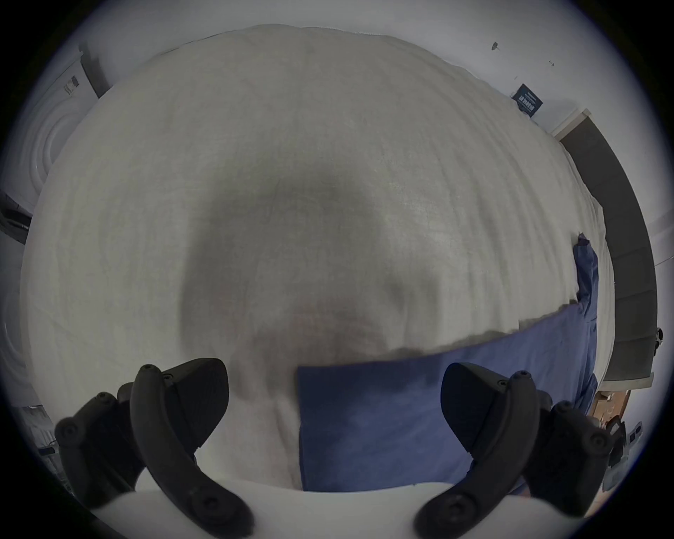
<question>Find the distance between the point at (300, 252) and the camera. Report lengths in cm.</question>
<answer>11.7 cm</answer>
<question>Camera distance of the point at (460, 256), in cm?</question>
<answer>13.1 cm</answer>
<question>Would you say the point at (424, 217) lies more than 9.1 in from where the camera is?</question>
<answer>No</answer>
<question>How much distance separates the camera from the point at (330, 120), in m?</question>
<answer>0.143 m</answer>
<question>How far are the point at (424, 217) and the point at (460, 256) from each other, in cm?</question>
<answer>4.1 cm</answer>
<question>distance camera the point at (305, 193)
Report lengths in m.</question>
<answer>0.126 m</answer>
